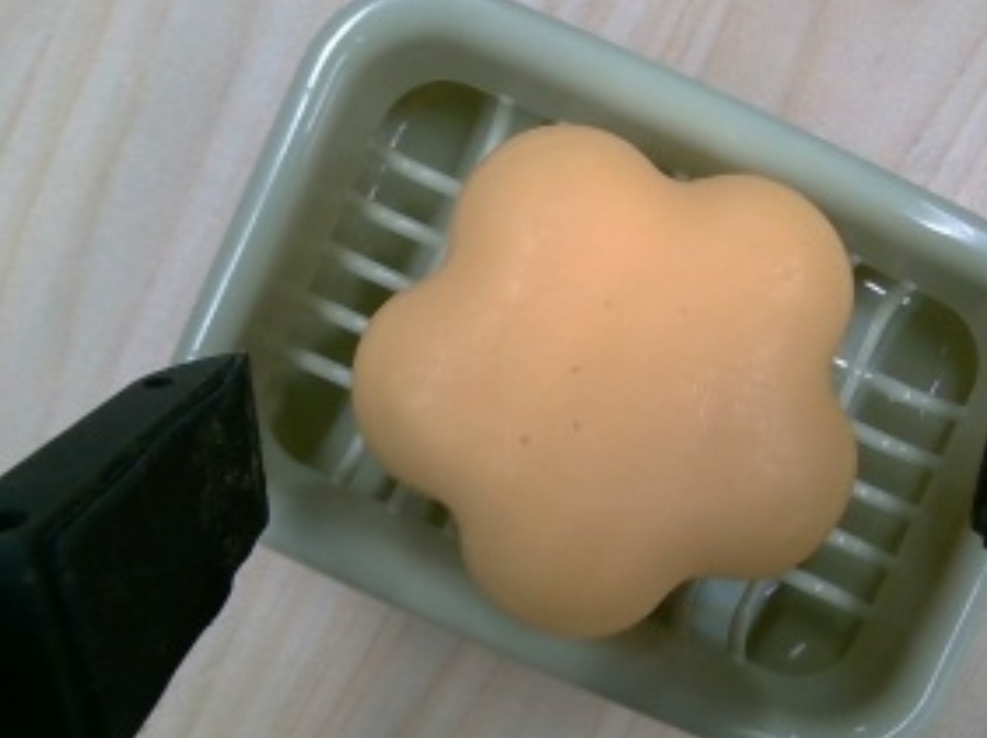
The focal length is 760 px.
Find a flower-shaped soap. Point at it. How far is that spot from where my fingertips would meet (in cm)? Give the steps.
Where the fingertips would meet: at (635, 398), depth ~ 11.2 cm
Flower-shaped soap: at (596, 389), depth ~ 9.3 cm
Forward = object depth - fingertip depth = 9.3 - 11.2 = -1.9 cm
Right of the fingertips ~ -0.6 cm
Down from the fingertips ~ -0.1 cm
Distance = sqrt(forward**2 + right**2 + down**2) = sqrt((-1.9)**2 + (-0.6)**2 + (-0.1)**2) = 2.0 cm
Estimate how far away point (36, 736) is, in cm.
6.2
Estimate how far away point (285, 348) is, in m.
0.112
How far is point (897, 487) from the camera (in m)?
0.128
